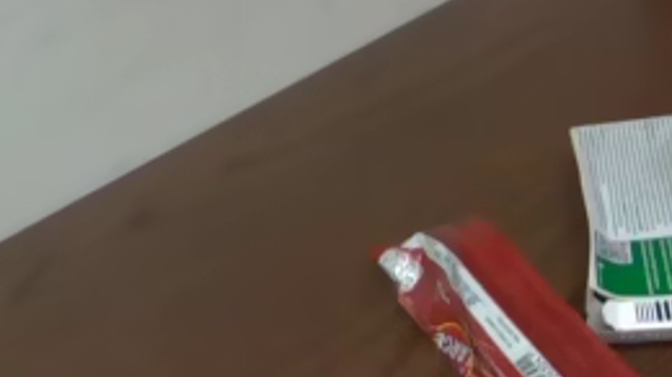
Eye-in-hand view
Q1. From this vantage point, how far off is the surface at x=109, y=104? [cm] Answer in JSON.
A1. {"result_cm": 59.2}

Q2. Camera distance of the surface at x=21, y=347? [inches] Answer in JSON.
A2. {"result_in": 18.0}

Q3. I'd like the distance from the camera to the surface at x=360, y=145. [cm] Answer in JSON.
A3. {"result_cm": 53.8}

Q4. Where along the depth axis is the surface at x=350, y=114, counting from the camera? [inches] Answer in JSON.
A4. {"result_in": 22.8}

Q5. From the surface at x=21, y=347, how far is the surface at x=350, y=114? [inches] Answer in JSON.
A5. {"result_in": 10.3}

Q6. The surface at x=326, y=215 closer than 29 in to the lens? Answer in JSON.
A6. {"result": true}

